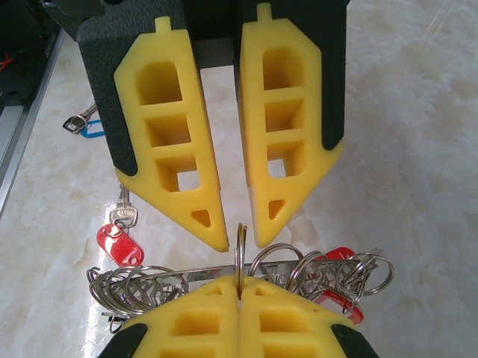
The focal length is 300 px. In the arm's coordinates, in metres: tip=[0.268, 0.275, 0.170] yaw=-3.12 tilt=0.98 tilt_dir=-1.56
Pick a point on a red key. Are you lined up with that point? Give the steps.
Red key: at (113, 240)
Going straight down, the gripper lands at: (236, 328)
Gap right in the picture ≈ -0.110 m
Gap up in the picture ≈ 0.069 m
Picture right, in the arm's axes = (cos(yaw), sin(yaw)) = (cos(-3.12), sin(-3.12)) = (-1.000, -0.022)
Picture up, in the arm's axes = (-sin(yaw), cos(yaw)) = (0.022, -1.000)
Move = gap right × picture right + gap up × picture up = -0.110 × (-1.000, -0.022) + 0.069 × (0.022, -1.000) = (0.112, -0.067) m
Goal = tip + move = (0.268, 0.275) + (0.112, -0.067) = (0.380, 0.208) m
Distance to move = √(0.112² + (-0.067)²) = 0.131 m
Lined up (within 0.02 m)? 0.131 ≥ 0.02, so no
